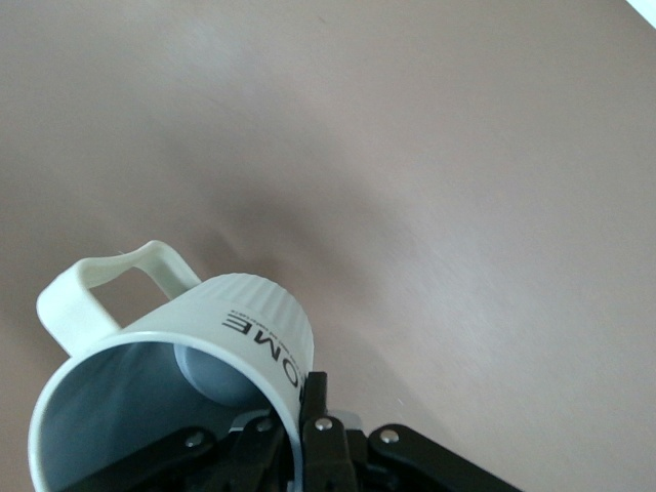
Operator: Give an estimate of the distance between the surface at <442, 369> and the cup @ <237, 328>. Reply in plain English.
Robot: The distance is about 8.0 inches.
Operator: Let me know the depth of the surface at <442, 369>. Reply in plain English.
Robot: 11.3 inches or so.
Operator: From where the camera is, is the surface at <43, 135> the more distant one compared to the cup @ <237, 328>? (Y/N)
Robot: Y
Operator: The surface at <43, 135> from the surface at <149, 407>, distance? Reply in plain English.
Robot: Looks like 9.9 inches.
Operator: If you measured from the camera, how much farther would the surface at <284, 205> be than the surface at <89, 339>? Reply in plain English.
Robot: Roughly 6.2 inches farther from the camera.
